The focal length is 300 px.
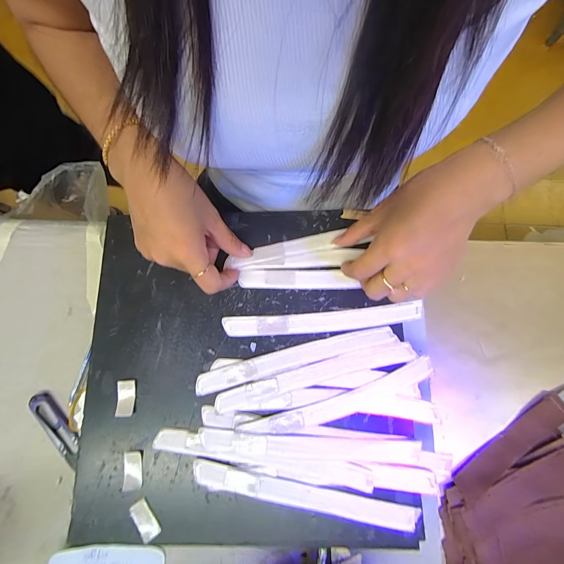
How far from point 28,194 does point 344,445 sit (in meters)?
0.540

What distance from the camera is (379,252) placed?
9.39 inches

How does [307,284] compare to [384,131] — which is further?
[307,284]

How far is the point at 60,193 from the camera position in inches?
21.04

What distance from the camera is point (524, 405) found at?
320 mm

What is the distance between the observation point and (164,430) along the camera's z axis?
27.3 centimetres

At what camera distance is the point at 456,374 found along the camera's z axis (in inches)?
12.92

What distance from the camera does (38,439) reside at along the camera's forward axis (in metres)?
0.315

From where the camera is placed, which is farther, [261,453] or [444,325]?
[444,325]

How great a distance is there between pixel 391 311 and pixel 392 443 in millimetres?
118

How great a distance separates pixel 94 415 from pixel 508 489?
395 millimetres

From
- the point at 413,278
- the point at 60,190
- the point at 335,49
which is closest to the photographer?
the point at 335,49

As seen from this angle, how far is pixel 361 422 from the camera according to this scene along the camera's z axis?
0.277 meters

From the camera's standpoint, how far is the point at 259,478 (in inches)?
10.27

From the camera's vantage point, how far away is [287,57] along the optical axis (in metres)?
0.169

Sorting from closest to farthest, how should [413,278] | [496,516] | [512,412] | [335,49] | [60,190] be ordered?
[335,49], [413,278], [496,516], [512,412], [60,190]

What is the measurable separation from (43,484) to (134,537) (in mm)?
126

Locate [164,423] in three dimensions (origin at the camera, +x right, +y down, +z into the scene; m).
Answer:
(-0.108, 0.129, 0.277)

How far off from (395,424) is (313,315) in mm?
123

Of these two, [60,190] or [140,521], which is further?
[60,190]

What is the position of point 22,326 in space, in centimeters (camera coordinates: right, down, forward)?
(-29.1, 5.0, 33.9)

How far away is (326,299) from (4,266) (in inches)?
14.85

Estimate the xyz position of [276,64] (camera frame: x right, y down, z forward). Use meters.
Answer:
(-0.003, -0.124, 0.172)
